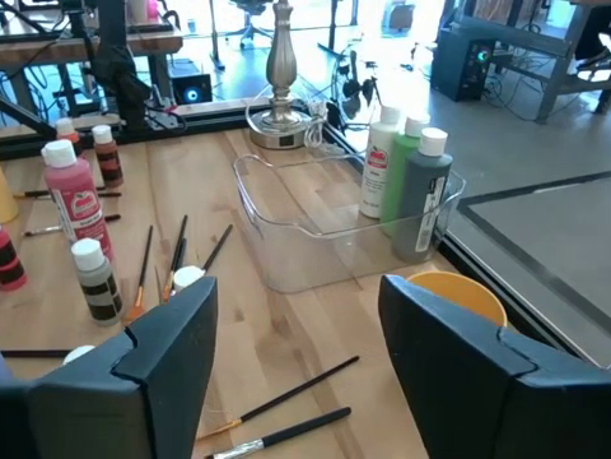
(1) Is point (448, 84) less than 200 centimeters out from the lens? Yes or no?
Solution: No
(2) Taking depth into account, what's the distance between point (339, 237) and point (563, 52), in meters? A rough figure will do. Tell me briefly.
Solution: The direct distance between point (339, 237) and point (563, 52) works out to 3.25 meters.
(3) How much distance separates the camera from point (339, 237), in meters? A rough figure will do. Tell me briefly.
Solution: In camera coordinates, point (339, 237) has a depth of 0.47 meters.
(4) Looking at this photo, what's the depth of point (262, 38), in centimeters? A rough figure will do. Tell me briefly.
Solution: Relative to the camera, point (262, 38) sits at a depth of 472 centimeters.
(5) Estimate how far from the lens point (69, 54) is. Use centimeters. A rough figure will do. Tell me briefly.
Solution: Point (69, 54) has a depth from the camera of 153 centimeters.
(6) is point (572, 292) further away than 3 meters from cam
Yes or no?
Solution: No
